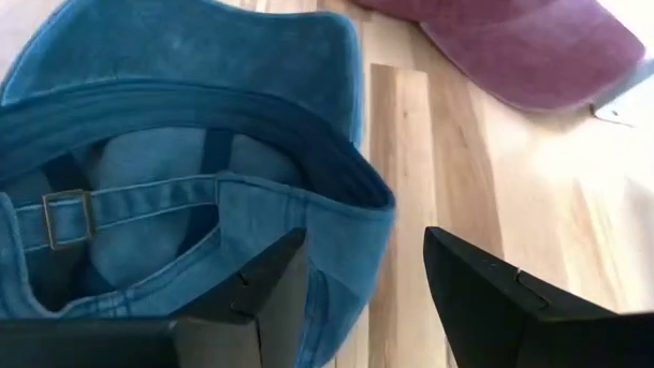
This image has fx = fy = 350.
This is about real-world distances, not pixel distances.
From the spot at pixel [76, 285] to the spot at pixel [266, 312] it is 15.1 centimetres.
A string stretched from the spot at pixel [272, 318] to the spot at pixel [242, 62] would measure 20.5 centimetres.
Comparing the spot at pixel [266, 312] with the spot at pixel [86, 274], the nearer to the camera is the spot at pixel [266, 312].
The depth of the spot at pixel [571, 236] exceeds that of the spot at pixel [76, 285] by 6.6 centimetres.
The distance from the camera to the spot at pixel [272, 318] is 6.7 centimetres.
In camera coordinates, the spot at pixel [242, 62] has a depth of 23.5 centimetres.
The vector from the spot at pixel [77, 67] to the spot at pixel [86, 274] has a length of 10.9 centimetres.
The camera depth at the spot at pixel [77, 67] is 18.9 centimetres.
